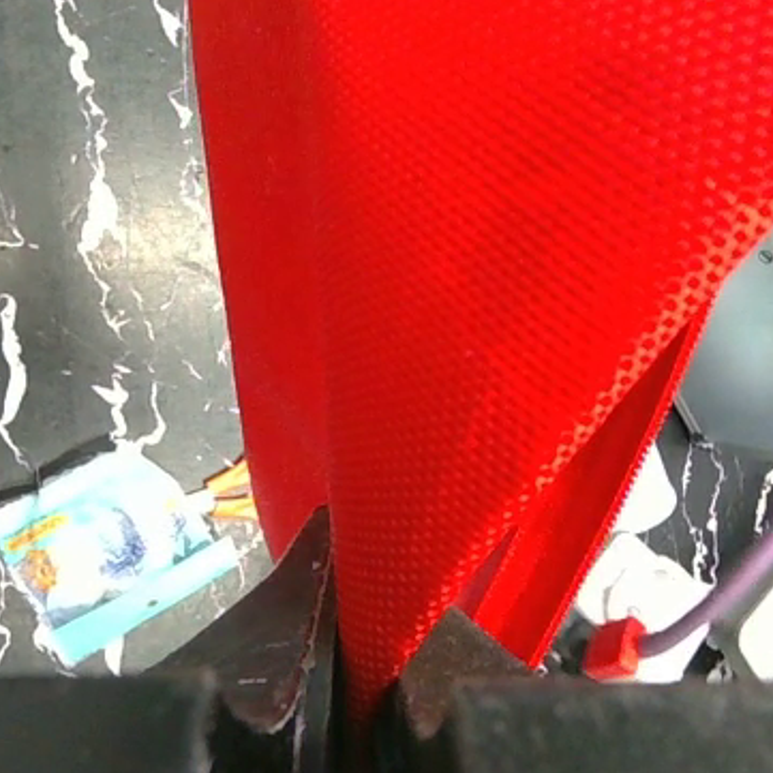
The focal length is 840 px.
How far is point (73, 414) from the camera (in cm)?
32.7
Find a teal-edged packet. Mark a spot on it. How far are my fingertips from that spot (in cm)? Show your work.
Where the fingertips would meet: at (355, 526), depth ≈ 14.9 cm
Teal-edged packet: at (103, 547), depth ≈ 32.2 cm
Forward = object depth - fingertip depth = 32.2 - 14.9 = 17.3 cm
Right of the fingertips ≈ -9.9 cm
Down from the fingertips ≈ 3.0 cm
Straight-line distance = √(forward² + right² + down²) = √(17.3² + (-9.9)² + 3.0²) = 20.2 cm
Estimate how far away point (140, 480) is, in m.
0.330
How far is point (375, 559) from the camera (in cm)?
7.7
